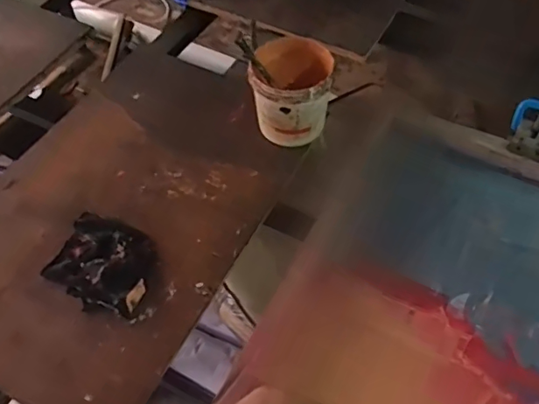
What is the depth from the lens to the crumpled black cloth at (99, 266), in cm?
70.5
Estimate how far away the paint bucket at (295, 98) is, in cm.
82.1
